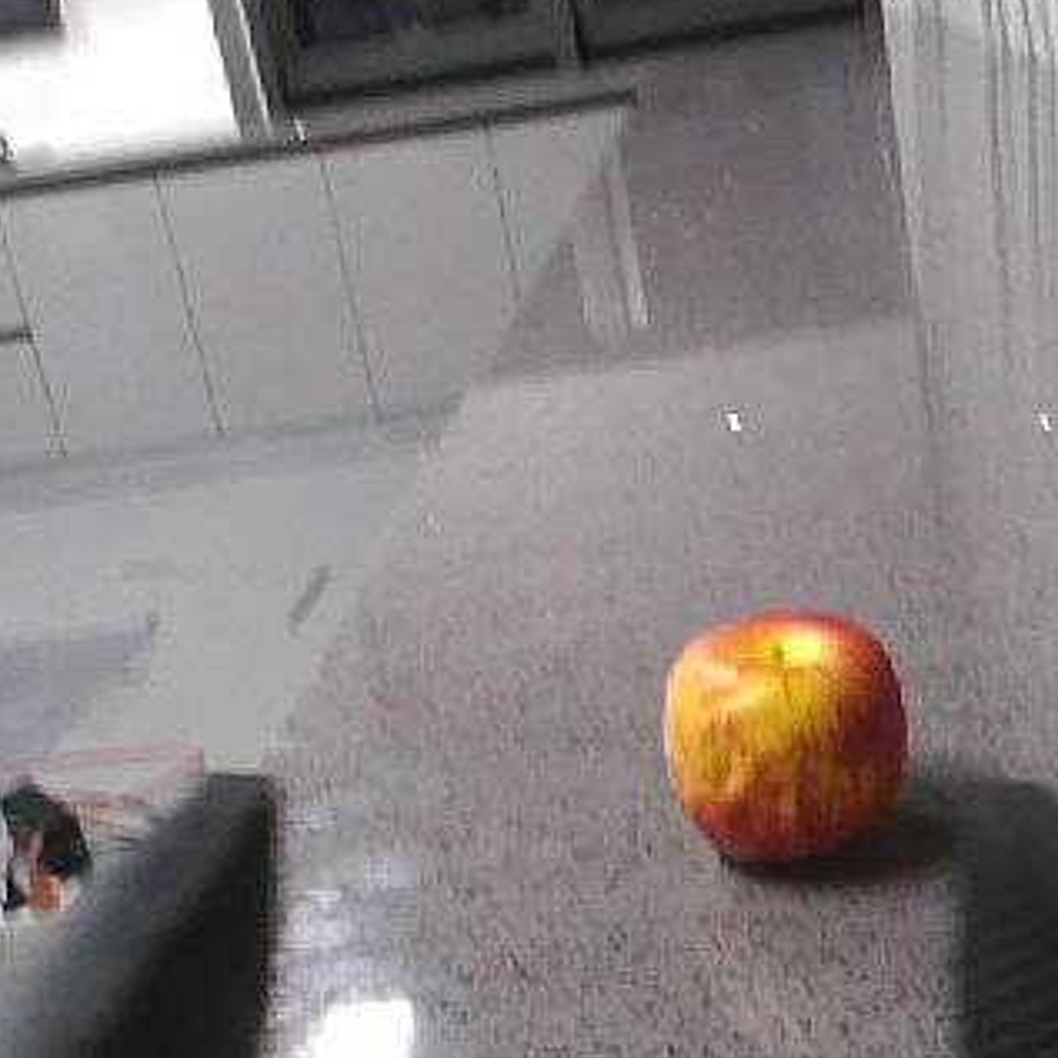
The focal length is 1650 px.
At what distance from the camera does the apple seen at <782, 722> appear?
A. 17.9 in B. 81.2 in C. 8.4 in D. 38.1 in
A.
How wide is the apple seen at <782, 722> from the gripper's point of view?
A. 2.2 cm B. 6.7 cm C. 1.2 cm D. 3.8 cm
B.
